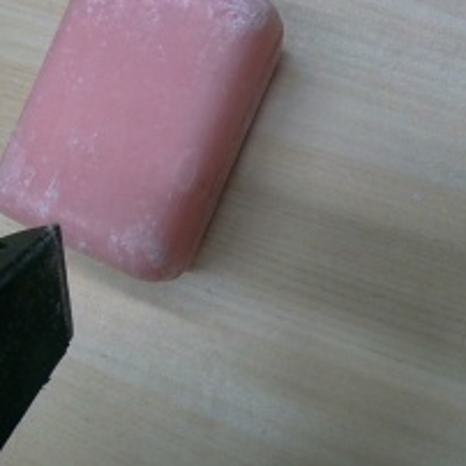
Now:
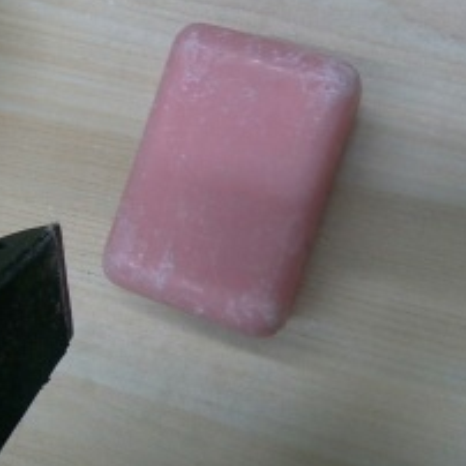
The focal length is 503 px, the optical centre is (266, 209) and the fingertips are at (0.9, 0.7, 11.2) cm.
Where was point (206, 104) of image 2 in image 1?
[109, 28]
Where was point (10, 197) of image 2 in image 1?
out of view
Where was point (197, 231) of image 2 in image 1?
[86, 160]
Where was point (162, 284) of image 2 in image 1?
[45, 214]
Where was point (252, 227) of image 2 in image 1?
[143, 159]
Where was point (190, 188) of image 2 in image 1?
[84, 114]
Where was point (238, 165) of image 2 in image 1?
[135, 92]
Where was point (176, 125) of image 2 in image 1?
[77, 48]
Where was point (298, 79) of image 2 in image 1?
[206, 6]
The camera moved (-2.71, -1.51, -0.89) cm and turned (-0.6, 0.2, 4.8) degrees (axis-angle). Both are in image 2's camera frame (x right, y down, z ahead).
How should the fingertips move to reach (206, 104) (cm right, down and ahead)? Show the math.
In image 1: (109, 28)
Lens distortion: small
Without the rotation = (109, 28) rotated by (0.6, -0.2, -4.8) degrees = (92, 36)
Shift in x = 92 - 206 = -114 px
Pixels from centre = 92 - 266 = -174 px
Depth = (focal length * move right - pixels from centre * move ahead) / shift = (503 * (-2.71) - (-174) * (-0.89)) / (-114) = (-1363.13 - 154.86) / (-114) = -1517.99 / (-114) = 13.3 cm
Right of the camera = (x - centre x) * depth / focal length = (206 - 266) * 13.3 / 503 = -1.6 cm
Down from the camera = (y - centre y) * depth / focal length = (104 - 209) * 13.3 / 503 = -2.8 cm
Offset = (right, down, depth) - fingertips = (-1.6, -2.8, 13.3) - (0.9, 0.7, 11.2) = (-2.5, -3.5, 2.1) cm
Between the fingers? no
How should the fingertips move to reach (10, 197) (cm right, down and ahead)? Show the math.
In image 1: out of view, so can't triangulate
Estimated depth: about 17.4 cm
Right of the camera = (x - centre x) * depth / focal length = (10 - 266) * 17.4 / 503 = -8.9 cm
Down from the camera = (y - centre y) * depth / focal length = (197 - 209) * 17.4 / 503 = -0.4 cm
Offset = (right, down, depth) - fingertips = (-8.9, -0.4, 17.4) - (0.9, 0.7, 11.2) = (-9.8, -1.1, 6.2) cm
Between the fingers? no
